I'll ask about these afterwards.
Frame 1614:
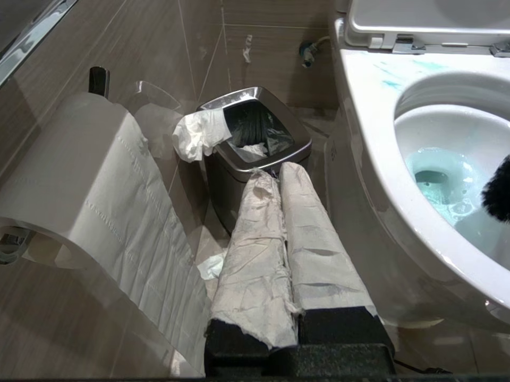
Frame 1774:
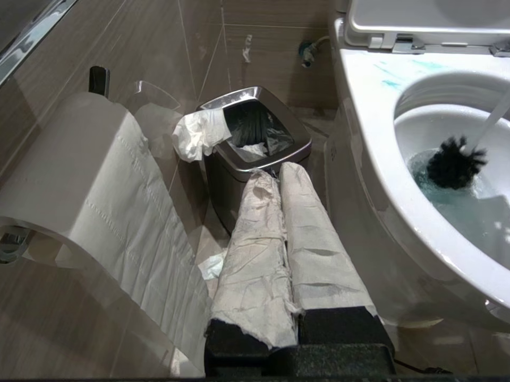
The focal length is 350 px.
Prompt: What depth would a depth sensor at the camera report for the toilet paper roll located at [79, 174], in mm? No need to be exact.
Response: 208

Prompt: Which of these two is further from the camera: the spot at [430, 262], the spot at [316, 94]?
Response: spot at [316, 94]

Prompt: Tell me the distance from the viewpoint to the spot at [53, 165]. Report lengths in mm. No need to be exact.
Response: 204

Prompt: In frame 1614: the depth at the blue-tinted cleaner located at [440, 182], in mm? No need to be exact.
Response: 703

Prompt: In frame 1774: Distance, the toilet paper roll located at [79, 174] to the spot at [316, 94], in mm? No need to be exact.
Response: 1043

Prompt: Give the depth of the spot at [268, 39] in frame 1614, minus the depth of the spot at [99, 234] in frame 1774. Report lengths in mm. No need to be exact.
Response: 817

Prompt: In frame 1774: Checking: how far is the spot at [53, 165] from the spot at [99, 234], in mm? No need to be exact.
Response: 50

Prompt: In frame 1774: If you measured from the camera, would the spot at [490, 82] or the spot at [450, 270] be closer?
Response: spot at [450, 270]

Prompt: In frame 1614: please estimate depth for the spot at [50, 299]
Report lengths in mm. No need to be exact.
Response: 323

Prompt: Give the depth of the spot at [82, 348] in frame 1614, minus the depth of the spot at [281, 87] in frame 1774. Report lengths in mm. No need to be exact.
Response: -766

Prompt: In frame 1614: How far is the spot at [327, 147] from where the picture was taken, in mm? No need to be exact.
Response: 1012

